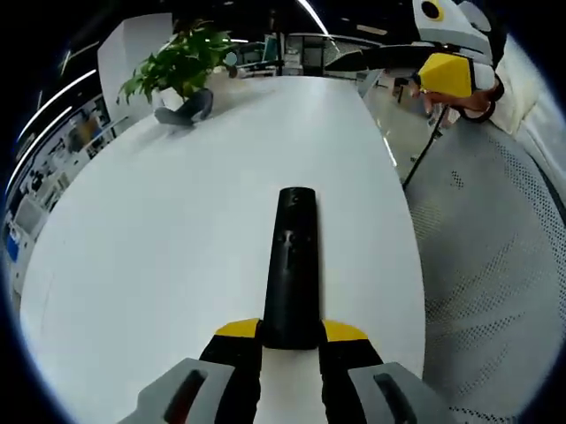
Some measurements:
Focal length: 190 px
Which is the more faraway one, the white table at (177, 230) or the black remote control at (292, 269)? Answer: the white table
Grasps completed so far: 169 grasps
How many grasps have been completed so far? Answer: 169 grasps have been completed so far.
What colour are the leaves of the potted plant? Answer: The leaves are green.
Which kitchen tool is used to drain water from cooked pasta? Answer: A colander
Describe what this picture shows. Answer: A gripper with yellow-tipped fingers reaches towards a long dark object on a pale tabletop, with a potted plant towards the back and a large indoor space beyond.
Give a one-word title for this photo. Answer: Gripper
